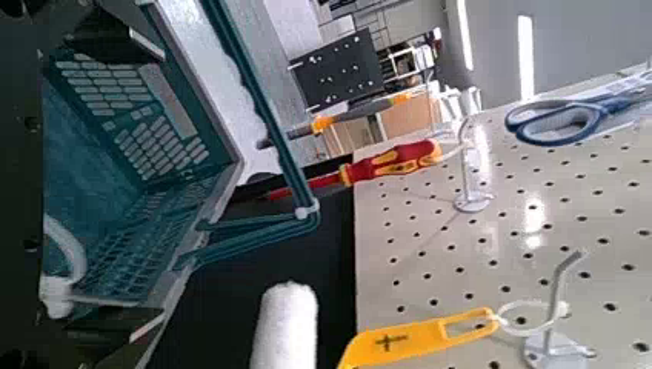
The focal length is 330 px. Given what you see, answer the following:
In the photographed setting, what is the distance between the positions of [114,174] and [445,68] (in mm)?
6797

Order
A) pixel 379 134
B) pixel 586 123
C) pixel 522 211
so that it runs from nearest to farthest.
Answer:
pixel 586 123, pixel 522 211, pixel 379 134

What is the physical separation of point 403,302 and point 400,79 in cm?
686.3

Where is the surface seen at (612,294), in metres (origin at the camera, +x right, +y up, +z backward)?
(0.205, -0.078, -0.237)

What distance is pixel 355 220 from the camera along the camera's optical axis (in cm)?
41.1

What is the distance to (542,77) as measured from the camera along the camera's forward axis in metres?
3.522

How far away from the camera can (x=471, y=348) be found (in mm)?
240

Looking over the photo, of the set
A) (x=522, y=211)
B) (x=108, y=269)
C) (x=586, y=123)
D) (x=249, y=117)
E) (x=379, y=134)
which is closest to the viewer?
(x=586, y=123)

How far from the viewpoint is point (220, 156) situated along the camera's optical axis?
39.6cm

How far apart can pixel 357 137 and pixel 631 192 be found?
16.130 feet

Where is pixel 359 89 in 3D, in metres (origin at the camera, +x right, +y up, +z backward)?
(0.426, 1.310, -4.492)

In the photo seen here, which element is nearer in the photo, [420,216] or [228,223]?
[228,223]

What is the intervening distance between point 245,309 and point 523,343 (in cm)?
26.2

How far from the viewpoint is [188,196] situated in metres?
0.376

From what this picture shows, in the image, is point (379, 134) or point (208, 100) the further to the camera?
point (379, 134)

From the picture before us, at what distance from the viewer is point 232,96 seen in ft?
8.226

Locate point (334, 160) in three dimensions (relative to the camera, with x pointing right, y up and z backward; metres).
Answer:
(0.012, 0.045, -0.569)

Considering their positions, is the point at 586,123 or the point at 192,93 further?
the point at 192,93

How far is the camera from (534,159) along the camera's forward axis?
0.386m

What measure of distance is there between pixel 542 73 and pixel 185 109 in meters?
4.123

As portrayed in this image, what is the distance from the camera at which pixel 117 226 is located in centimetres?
37.3

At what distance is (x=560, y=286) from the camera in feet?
0.571

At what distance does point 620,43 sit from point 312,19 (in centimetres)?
329.1
